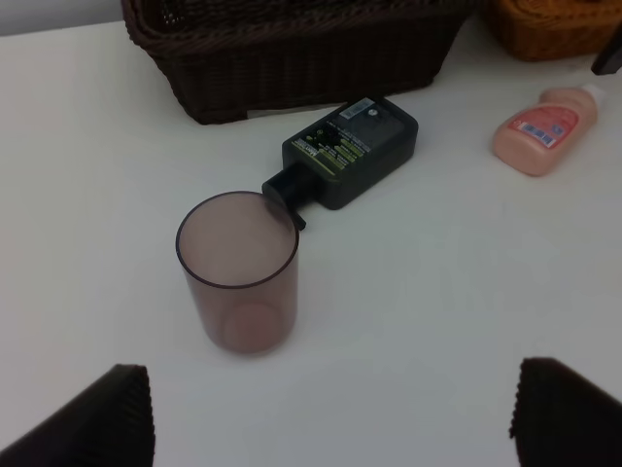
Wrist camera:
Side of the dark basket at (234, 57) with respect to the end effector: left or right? left
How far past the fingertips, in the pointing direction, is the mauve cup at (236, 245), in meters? about 0.244 meters
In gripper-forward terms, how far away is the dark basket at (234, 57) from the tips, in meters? about 0.383 meters
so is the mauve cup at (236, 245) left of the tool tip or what yes
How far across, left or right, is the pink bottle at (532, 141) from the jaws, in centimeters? right: 17.2 centimeters
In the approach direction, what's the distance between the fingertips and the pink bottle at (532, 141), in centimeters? about 36.5 centimeters
